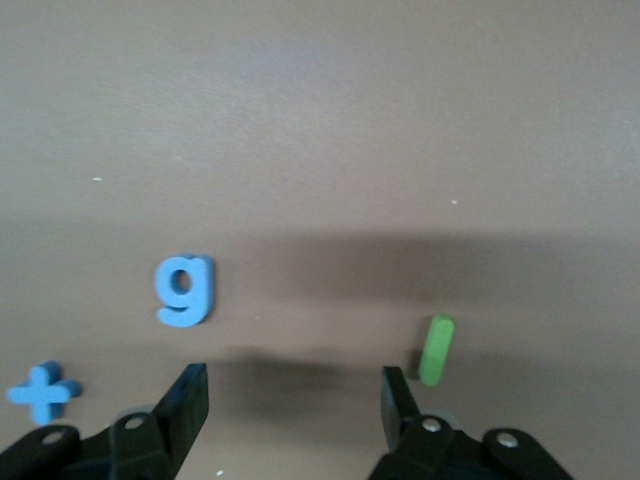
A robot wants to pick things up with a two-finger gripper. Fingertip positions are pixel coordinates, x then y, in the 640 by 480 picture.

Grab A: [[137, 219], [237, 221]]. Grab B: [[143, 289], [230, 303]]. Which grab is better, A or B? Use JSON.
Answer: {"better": "B", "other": "misses"}

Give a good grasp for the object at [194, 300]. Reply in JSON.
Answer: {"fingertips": [[139, 285], [237, 290]]}

